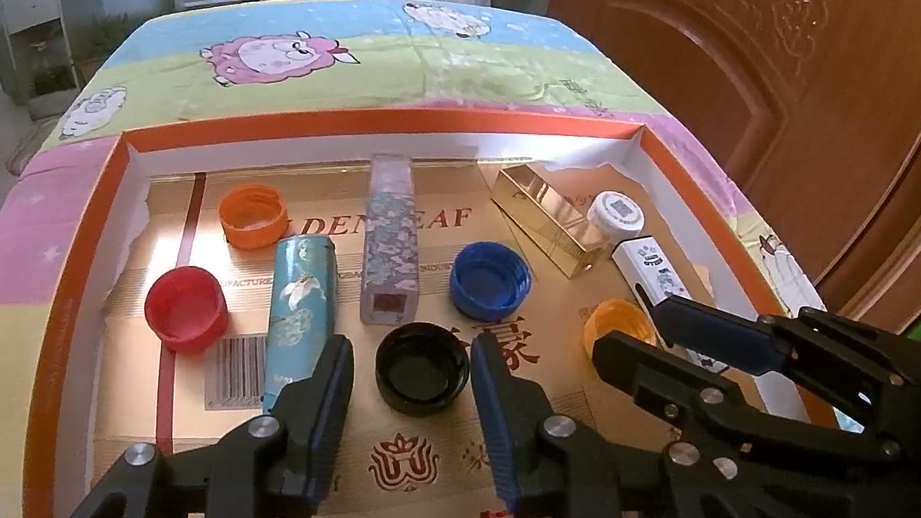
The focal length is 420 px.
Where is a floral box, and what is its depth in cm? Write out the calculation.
Pixel: (392, 252)
Edges: (364, 239), (416, 241)
Span in the image = sqrt((416 - 364)^2 + (241 - 239)^2) = 52 px
True span: about 1.9 cm
Depth = focal length * true span / span in the image = 420 * 1.9 / 52 = 15.3 cm
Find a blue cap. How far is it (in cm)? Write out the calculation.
Pixel: (490, 281)
Edges: (454, 260), (521, 304)
Span in the image = sqrt((521 - 454)^2 + (304 - 260)^2) = 80 px
True span: about 3.0 cm
Depth = focal length * true span / span in the image = 420 * 3.0 / 80 = 15.8 cm
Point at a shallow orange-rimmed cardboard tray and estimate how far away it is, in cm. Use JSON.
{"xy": [76, 273], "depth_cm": 12.0}
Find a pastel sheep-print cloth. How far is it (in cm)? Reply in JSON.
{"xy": [351, 80], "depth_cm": 28.7}
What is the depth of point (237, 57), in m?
0.30
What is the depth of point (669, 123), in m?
0.33
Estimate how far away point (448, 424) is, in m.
0.13
